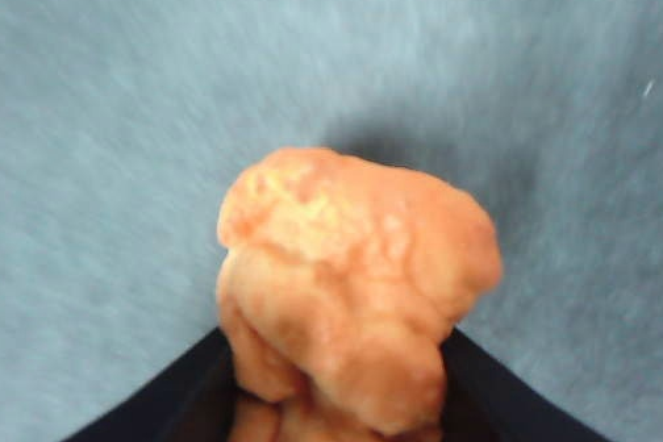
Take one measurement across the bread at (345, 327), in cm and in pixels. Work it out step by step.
Physical size: about 3.8 cm
Opposite edges: (221, 327), (453, 327)
Size in pixels = 453 - 221 = 232 px
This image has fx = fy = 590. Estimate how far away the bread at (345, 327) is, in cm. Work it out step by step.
Depth = focal length * physical size / size in pixels = 590 * 3.8 / 232 = 9.7 cm
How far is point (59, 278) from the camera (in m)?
0.154
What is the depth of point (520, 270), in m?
0.145
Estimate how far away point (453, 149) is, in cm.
14.9
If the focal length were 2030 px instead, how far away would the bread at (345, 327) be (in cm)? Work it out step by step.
Depth = focal length * physical size / size in pixels = 2030 * 3.8 / 232 = 33.2 cm
